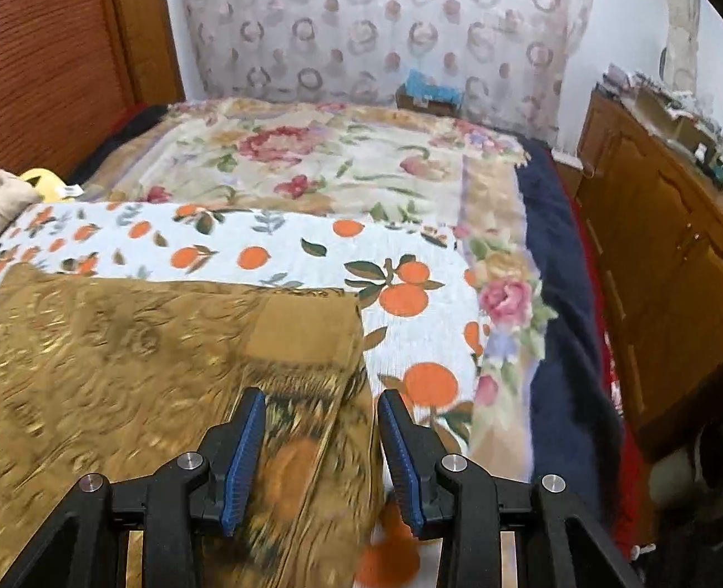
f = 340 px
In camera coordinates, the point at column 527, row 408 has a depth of 0.437 metres.
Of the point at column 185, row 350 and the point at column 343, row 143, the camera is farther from the point at column 343, row 143.
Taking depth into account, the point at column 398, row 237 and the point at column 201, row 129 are 1.132 metres apart.
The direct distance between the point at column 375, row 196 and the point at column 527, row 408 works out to 0.533 metres.
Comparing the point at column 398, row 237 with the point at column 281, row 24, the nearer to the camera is the point at column 398, row 237.
